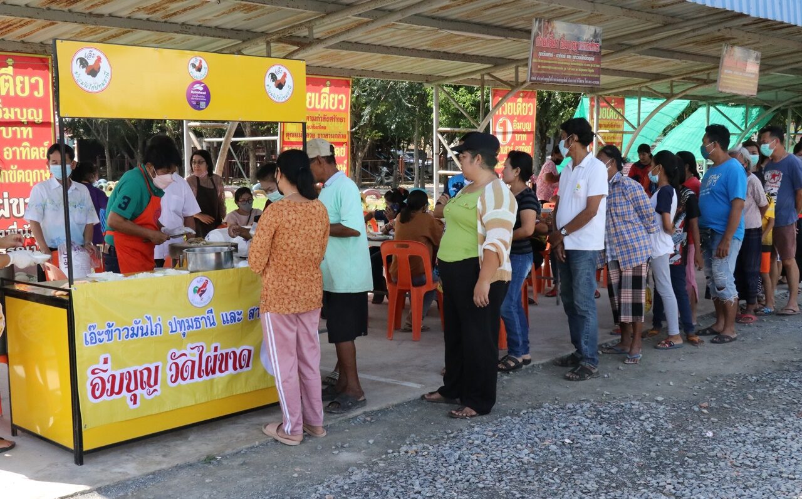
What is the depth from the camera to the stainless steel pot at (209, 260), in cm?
440.2
